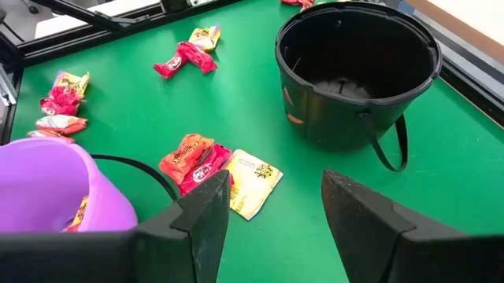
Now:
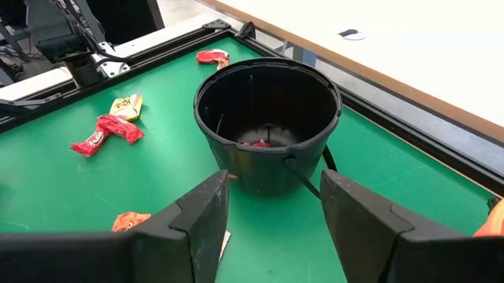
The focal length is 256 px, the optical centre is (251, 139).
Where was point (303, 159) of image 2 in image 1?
[379, 117]
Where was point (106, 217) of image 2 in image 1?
[177, 134]
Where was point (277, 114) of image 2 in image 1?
[356, 69]
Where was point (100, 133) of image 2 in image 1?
[179, 58]
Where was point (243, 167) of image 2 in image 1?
[312, 113]
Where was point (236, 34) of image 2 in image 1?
out of view
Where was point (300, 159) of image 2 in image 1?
[376, 116]
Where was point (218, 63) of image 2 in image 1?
[302, 5]
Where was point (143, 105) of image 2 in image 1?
[220, 39]
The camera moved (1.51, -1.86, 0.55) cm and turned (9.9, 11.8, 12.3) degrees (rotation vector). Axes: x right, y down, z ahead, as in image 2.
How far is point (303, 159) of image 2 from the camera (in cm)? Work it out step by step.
In image 1: (379, 117)
Lens distortion: small
With the camera's turn undone = (379, 117) rotated by (-9.9, -11.8, -12.3) degrees = (316, 142)
Shift in y = 142 − 159 = -17 px
Pixels from centre = 142 − 139 = 3 px
Depth = (focal length × move down − pixels from centre × move ahead) ÷ shift = (256 × (-1.86) − 3 × 0.55) ÷ (-17) = (-476.16 − 1.65) ÷ (-17) = -477.81 ÷ (-17) = 28.1 cm
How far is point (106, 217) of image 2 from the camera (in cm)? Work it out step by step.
In image 1: (177, 134)
Lens distortion: small
With the camera's turn undone = (177, 134) rotated by (-9.9, -11.8, -12.3) degrees = (119, 204)
Shift in x = 119 − 106 = 13 px
Pixels from centre = 119 − 251 = -132 px
Depth = (focal length × move right − pixels from centre × move ahead) ÷ shift = (256 × 1.51 − (-132) × 0.55) ÷ 13 = (386.56 − (-72.6)) ÷ 13 = 459.16 ÷ 13 = 35.3 cm
